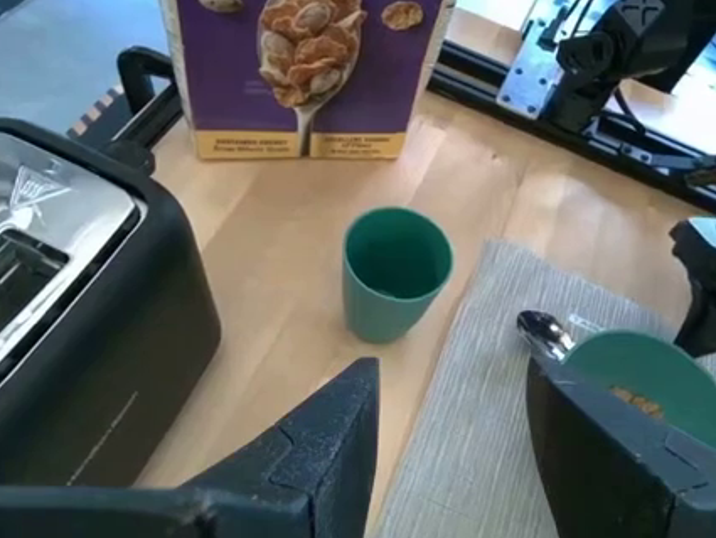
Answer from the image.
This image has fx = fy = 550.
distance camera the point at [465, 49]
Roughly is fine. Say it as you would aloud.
Twenty-six inches

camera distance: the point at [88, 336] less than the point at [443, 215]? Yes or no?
Yes

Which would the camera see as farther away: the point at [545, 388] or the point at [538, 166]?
The point at [538, 166]

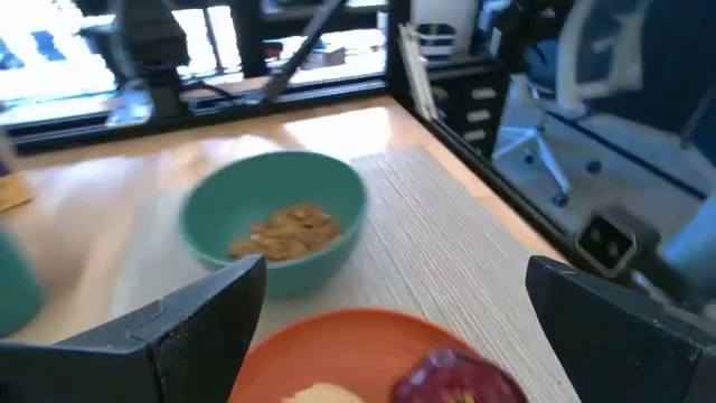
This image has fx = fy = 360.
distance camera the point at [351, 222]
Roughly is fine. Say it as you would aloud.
Thirteen inches

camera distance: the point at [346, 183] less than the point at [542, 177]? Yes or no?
Yes

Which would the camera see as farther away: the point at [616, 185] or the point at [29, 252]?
The point at [616, 185]

